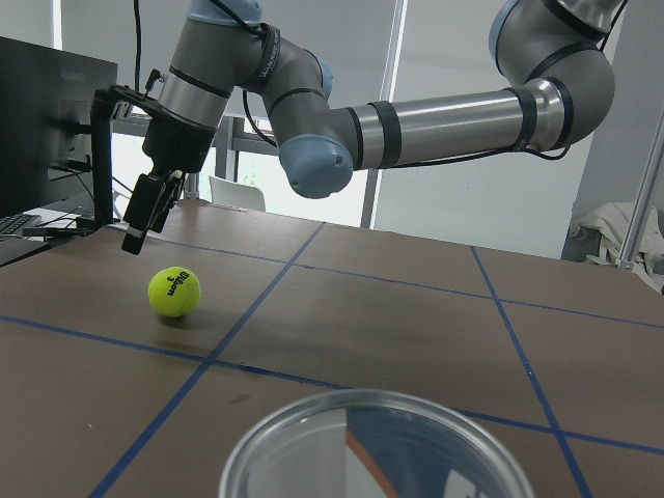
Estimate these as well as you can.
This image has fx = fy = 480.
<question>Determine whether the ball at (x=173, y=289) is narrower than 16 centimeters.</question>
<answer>Yes.</answer>
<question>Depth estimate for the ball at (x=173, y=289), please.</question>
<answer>Around 0.634 meters.</answer>
